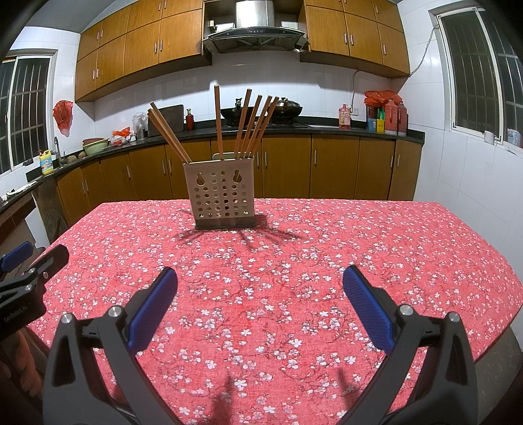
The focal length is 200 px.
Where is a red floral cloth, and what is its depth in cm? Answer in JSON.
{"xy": [260, 337], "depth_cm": 19.5}
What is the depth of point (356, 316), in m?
0.207
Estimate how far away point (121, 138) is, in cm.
171.7
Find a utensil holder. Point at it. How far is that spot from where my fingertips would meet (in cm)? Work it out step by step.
Where the fingertips would meet: pixel (262, 268), depth ≈ 12.9 cm
Utensil holder: pixel (220, 188), depth ≈ 37.3 cm
Forward = object depth - fingertip depth = 37.3 - 12.9 = 24.4 cm
Right of the fingertips ≈ -7.6 cm
Down from the fingertips ≈ -8.4 cm
Total distance = sqrt(forward^2 + right^2 + down^2) = sqrt(24.4^2 + (-7.6)^2 + (-8.4)^2) = 26.9 cm
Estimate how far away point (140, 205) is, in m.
0.531
